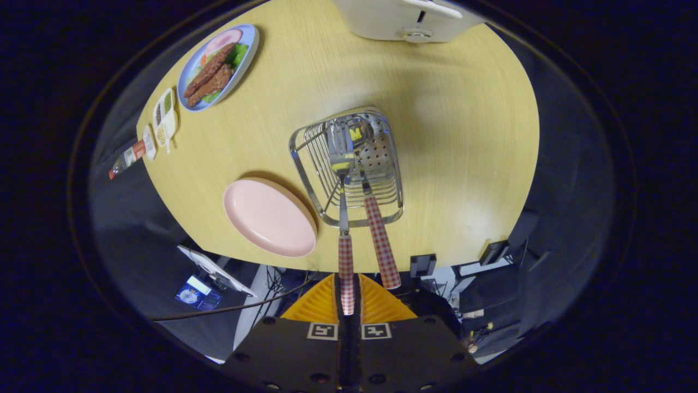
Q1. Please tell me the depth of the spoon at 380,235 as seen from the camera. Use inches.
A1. 5.0

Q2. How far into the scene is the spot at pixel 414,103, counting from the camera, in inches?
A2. 6.3

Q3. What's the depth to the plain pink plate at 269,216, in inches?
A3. 11.9

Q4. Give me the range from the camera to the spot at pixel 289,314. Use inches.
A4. 2.9

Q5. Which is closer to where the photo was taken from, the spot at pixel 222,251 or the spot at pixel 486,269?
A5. spot at pixel 222,251

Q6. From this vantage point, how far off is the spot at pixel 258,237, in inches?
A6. 13.5

